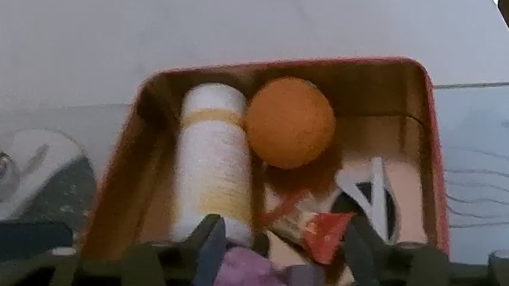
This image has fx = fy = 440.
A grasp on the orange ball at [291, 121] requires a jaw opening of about 0.05 m.
